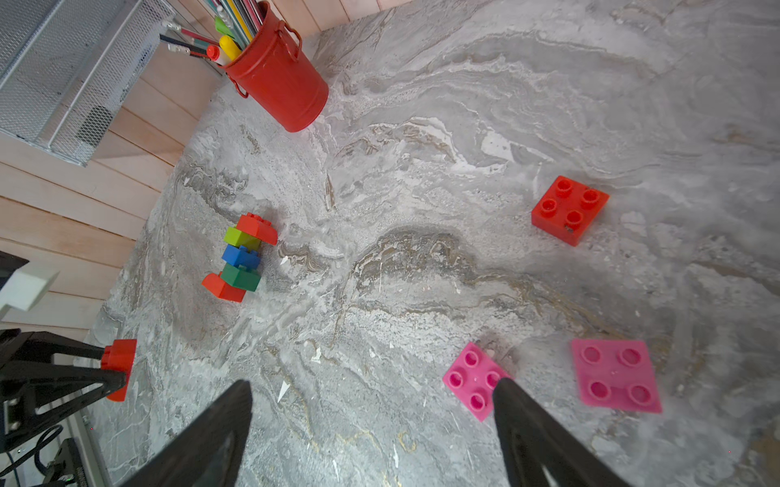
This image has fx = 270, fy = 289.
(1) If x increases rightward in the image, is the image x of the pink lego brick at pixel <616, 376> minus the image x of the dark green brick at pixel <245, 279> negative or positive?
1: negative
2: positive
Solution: 2
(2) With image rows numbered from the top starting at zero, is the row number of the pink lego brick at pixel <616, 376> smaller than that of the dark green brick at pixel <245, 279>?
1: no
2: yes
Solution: 1
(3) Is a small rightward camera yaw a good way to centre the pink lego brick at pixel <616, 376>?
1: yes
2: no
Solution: 1
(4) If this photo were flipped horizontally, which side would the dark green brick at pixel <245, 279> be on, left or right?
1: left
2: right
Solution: 2
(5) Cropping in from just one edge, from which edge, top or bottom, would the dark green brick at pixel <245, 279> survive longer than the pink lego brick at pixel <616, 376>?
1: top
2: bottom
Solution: 2
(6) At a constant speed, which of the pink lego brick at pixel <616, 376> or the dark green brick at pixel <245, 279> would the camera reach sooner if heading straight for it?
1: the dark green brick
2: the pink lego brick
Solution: 2
